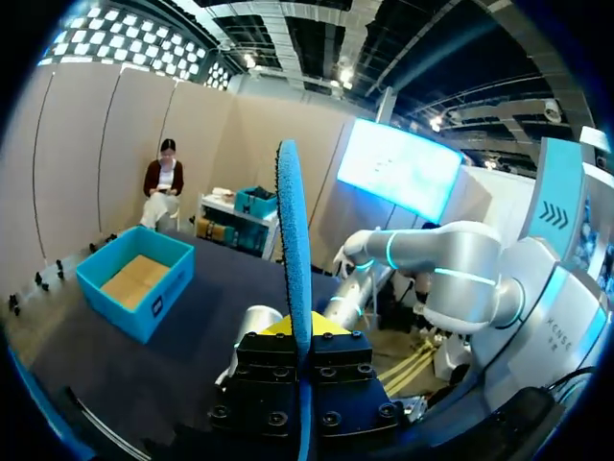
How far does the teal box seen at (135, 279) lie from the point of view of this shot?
about 21.5 inches

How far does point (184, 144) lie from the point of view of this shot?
about 76.5 inches

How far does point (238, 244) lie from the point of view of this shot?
about 72.9 inches

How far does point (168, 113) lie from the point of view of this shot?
about 60.0 inches

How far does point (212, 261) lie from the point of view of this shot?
about 33.6 inches

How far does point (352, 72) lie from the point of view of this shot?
about 108.8 inches

